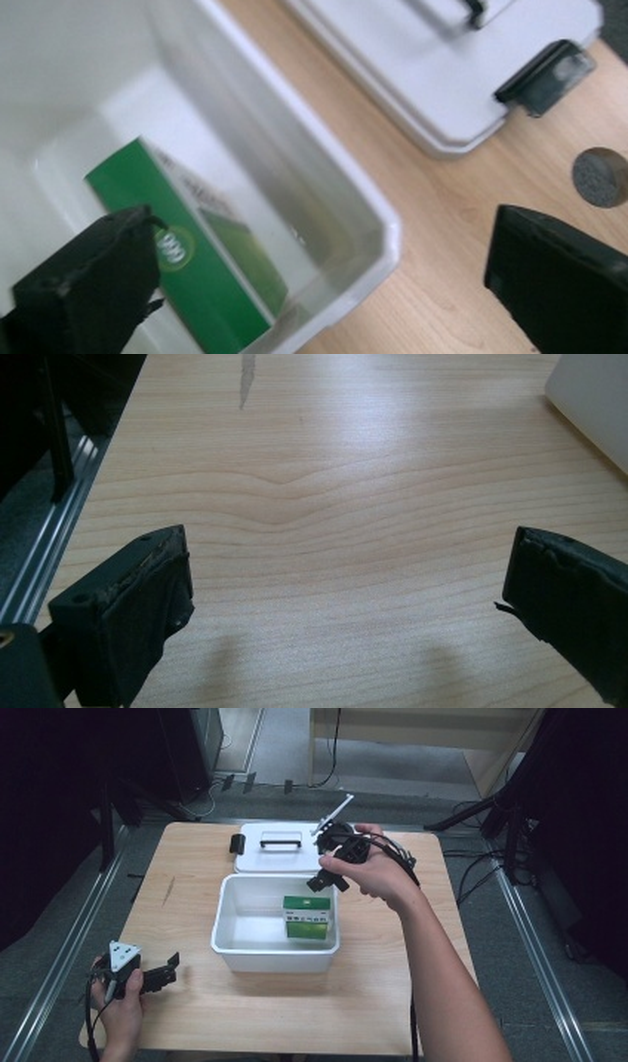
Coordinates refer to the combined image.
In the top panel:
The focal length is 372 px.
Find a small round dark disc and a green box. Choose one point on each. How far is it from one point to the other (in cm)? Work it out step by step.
Small round dark disc: pixel (603, 177), depth: about 29.2 cm
Green box: pixel (187, 258), depth: about 14.1 cm
Gap across the image: about 29.0 cm
Depth gap = 29.2 - 14.1 = 15.1 cm
Distance = sqrt(gap across the image^2 + depth gap^2) = sqrt(29.0^2 + 15.1^2) = 32.7 cm
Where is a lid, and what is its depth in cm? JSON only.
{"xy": [442, 72], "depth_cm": 27.6}
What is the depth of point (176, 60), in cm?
29.4
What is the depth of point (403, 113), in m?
0.283
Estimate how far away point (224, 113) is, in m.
0.296
